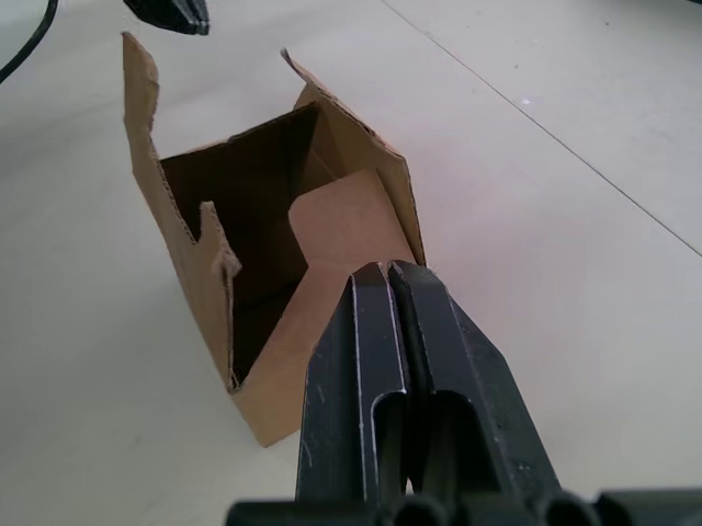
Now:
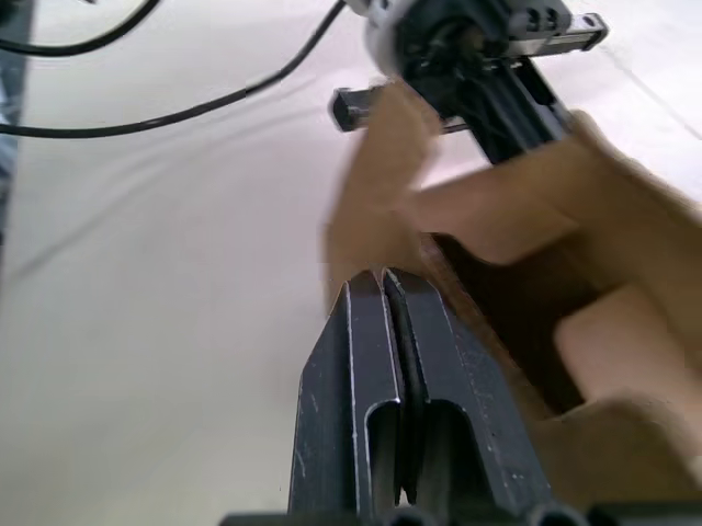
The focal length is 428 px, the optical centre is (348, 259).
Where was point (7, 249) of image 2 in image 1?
out of view
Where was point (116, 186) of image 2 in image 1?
out of view
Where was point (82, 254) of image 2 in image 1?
out of view
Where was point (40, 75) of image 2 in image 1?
out of view
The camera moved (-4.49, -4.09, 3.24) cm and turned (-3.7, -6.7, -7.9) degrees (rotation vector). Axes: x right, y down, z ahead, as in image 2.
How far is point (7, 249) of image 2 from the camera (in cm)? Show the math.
In image 1: out of view, so can't triangulate
Depth ≈ 22.9 cm
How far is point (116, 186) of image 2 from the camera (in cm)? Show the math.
In image 1: out of view, so can't triangulate
Depth ≈ 24.5 cm
